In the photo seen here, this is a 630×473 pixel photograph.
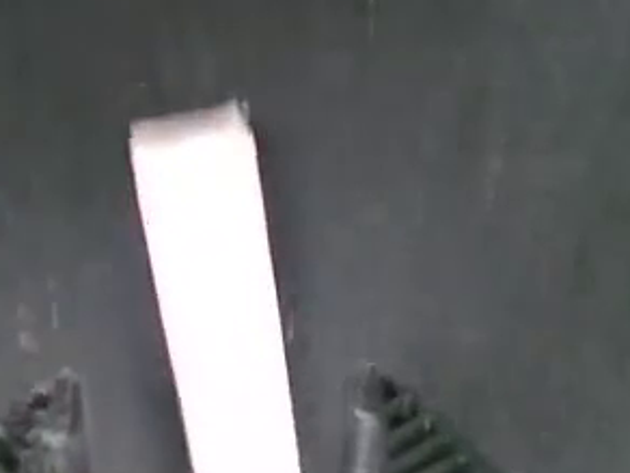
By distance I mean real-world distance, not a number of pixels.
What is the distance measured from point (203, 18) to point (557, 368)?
0.084 m

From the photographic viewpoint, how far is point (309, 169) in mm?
149

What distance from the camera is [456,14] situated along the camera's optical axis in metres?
0.146

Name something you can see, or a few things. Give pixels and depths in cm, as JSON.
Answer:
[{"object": "pink eraser", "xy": [218, 318], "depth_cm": 14.9}]

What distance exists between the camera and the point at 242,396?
15.5 cm

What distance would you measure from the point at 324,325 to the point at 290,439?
0.020 metres

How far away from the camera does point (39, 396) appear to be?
120 millimetres

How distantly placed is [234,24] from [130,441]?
0.069 m

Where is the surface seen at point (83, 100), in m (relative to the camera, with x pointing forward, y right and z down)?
(0.138, -0.033, -0.020)

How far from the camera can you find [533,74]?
5.99 inches

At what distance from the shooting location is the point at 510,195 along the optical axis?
158 mm

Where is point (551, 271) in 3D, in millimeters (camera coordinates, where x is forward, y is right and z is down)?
(165, 37, 6)

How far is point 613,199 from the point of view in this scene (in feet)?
0.533

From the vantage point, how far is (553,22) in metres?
0.150

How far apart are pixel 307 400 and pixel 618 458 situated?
2.29 inches
